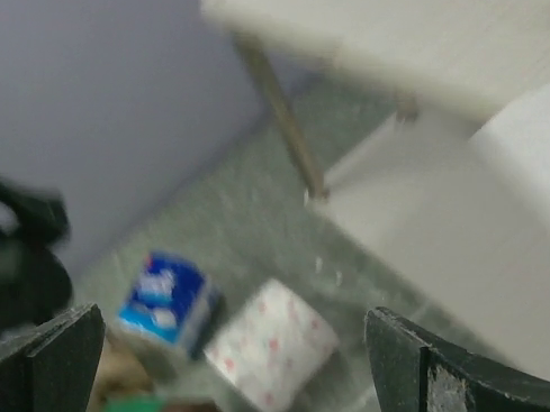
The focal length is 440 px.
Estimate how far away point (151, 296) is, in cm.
57.6
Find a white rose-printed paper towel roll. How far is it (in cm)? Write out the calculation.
Pixel: (273, 347)
Endpoints: (236, 388), (311, 309)
Apparent span = √((311 - 236)² + (388 - 309)²) = 109 px
True span ≈ 11.7 cm
Depth = focal length × true span / apparent span = 440 × 11.7 / 109 = 47.2 cm
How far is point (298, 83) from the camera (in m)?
0.861
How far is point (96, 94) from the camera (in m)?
0.675
